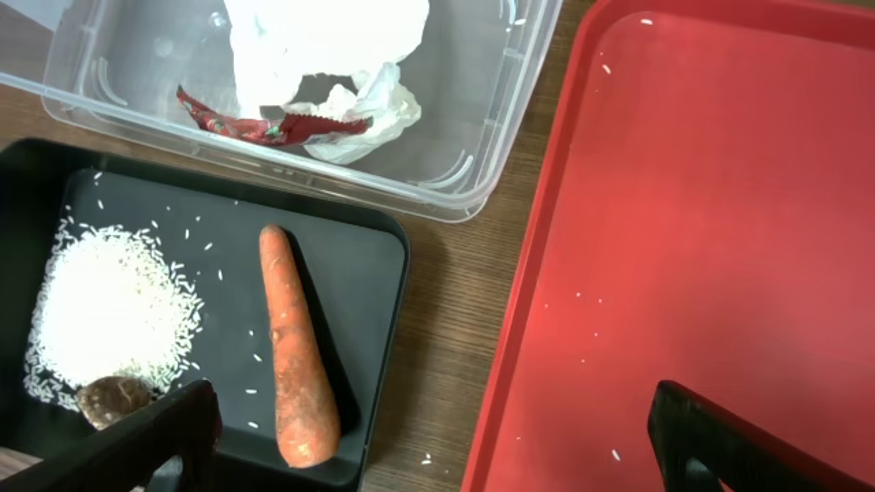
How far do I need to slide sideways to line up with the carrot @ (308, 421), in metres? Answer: Left 0.073 m
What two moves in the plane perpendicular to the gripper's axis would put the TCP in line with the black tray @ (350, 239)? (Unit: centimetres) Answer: Left 5.6 cm and down 5.0 cm
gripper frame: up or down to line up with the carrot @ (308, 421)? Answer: Down
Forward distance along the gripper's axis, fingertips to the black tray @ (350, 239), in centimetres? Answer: 19.0 cm
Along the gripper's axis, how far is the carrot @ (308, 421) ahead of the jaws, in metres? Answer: 0.109 m
